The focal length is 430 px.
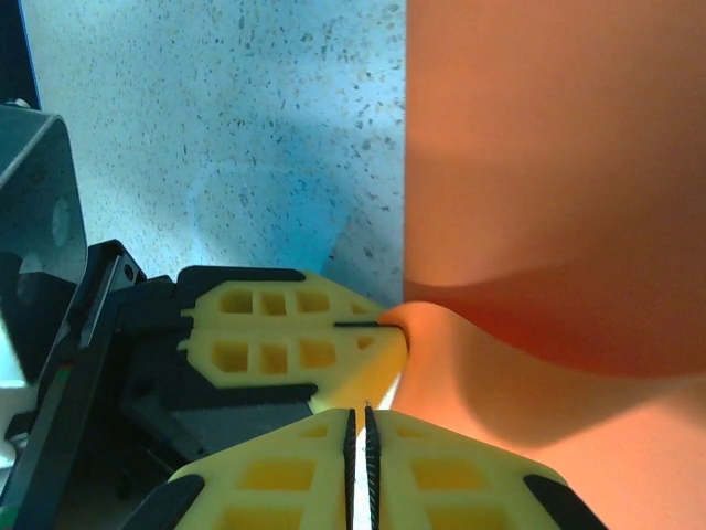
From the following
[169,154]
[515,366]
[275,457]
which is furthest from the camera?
[169,154]

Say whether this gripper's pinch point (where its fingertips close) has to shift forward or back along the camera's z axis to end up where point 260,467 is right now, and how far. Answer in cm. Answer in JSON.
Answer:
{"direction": "back", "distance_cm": 2.4}

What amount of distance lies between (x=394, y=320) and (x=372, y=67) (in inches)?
3.04

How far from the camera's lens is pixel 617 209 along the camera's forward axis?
0.294 feet

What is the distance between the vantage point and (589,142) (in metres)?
0.09

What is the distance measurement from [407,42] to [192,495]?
0.384 feet

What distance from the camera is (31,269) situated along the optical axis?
96 millimetres

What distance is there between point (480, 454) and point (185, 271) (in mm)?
105

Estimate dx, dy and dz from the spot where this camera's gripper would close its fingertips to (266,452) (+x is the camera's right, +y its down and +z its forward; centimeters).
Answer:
(-1.6, -0.5, -2.3)

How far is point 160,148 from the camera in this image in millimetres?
261

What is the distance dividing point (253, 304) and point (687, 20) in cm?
11.8

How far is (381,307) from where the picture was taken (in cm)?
13.8

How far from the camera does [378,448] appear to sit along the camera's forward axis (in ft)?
0.23

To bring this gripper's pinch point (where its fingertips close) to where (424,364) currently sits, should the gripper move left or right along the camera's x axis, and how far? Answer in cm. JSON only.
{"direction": "right", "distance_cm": 2.0}

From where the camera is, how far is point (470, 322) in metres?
0.12

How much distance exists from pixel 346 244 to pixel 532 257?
0.07 m

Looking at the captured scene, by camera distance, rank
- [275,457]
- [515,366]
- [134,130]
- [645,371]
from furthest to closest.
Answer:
[134,130] > [515,366] > [645,371] > [275,457]

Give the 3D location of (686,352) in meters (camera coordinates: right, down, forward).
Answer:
(0.067, 0.017, 0.086)

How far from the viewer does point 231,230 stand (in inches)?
8.52

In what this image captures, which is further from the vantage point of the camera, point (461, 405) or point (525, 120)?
point (461, 405)

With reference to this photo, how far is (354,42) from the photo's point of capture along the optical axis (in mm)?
132

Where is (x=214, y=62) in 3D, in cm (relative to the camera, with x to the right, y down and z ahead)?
(-6.4, -9.4, 19.5)

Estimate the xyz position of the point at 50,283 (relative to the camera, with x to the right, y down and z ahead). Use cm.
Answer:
(-7.6, 0.3, 10.7)

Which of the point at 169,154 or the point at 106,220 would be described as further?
the point at 106,220

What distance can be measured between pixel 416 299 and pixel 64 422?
98mm

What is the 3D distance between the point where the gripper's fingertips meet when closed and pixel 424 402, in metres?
0.05
